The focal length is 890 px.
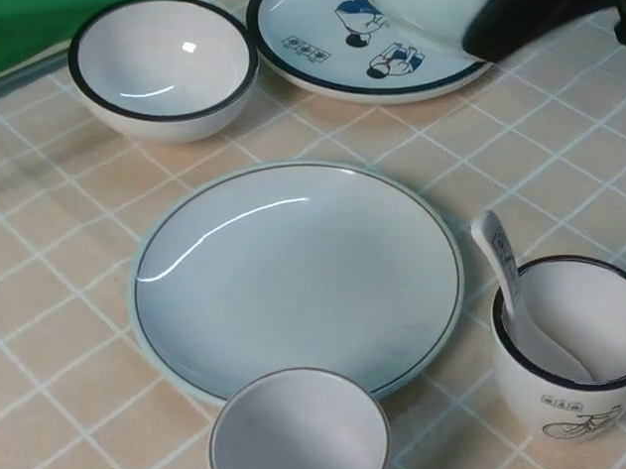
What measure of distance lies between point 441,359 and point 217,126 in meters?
0.206

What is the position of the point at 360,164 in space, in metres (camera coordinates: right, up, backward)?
(0.031, 0.045, -0.578)

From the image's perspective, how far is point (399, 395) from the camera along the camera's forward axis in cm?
45.6

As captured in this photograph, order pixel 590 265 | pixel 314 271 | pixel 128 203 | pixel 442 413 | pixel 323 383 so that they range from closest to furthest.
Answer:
1. pixel 323 383
2. pixel 590 265
3. pixel 442 413
4. pixel 314 271
5. pixel 128 203

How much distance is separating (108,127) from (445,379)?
0.289 meters

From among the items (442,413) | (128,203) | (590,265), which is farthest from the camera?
(128,203)

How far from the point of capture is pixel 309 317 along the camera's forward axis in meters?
0.486

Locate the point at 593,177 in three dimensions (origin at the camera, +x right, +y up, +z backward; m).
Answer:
(0.180, 0.037, -0.564)

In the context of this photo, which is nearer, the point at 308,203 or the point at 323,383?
the point at 323,383

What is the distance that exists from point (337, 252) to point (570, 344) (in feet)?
0.480

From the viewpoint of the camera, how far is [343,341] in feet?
1.553

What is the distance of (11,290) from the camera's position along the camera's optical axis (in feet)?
1.692

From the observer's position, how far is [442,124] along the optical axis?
60.5 cm

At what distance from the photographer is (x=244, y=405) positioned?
0.373 meters

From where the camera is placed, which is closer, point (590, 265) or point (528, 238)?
point (590, 265)

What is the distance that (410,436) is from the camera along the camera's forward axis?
1.440ft

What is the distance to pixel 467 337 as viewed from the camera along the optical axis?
1.574 ft

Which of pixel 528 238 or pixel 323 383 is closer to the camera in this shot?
pixel 323 383

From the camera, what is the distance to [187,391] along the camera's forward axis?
441mm

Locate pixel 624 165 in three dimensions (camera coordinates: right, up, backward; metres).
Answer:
(0.203, 0.046, -0.572)

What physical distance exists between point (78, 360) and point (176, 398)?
0.190 feet

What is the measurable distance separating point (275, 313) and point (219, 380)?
0.054m

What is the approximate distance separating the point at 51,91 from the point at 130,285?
0.679ft
